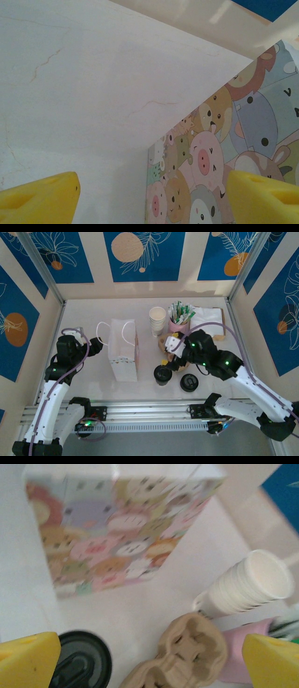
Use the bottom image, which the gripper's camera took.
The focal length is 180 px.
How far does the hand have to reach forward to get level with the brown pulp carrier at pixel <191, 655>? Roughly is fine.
approximately 0.16 metres
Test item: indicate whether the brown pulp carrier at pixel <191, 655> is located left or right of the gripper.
right
